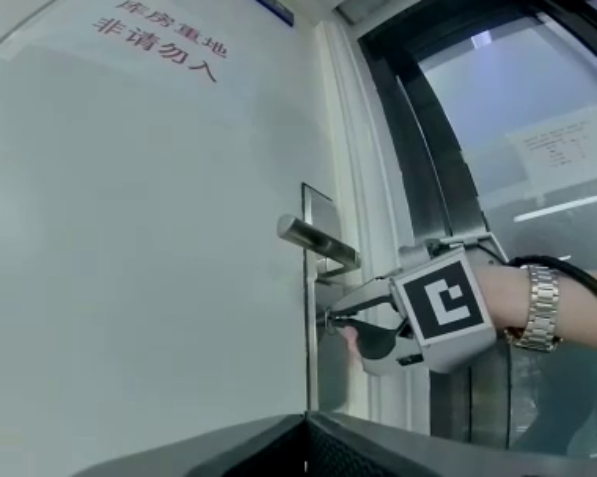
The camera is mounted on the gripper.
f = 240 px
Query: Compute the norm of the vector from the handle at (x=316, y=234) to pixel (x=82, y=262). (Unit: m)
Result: 0.202 m
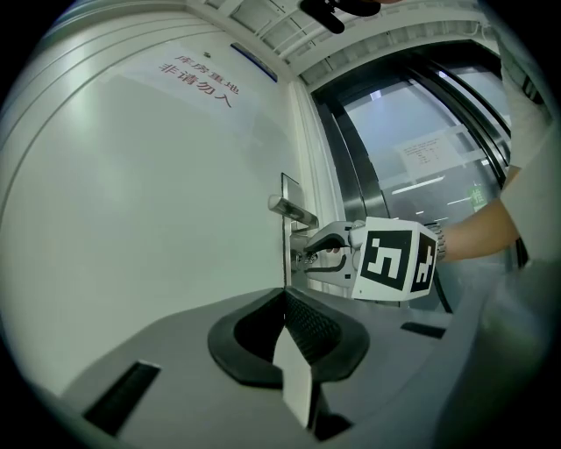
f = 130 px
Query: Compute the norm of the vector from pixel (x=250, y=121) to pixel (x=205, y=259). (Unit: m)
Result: 0.307 m
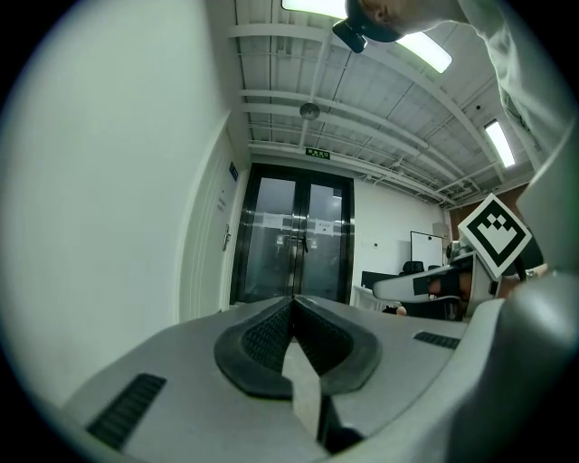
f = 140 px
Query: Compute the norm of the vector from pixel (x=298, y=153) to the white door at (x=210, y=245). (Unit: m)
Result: 1.715 m
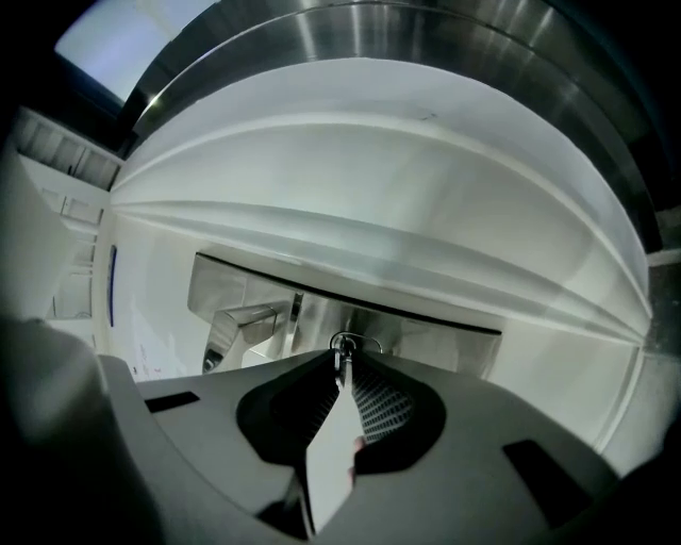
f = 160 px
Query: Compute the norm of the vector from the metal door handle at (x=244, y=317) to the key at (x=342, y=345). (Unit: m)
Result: 0.071 m
